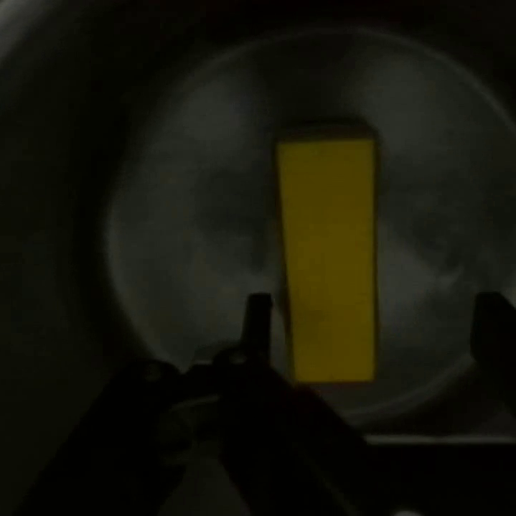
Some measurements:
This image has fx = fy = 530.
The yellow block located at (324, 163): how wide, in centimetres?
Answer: about 2.8 cm
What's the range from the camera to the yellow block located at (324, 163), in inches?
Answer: about 6.0 in
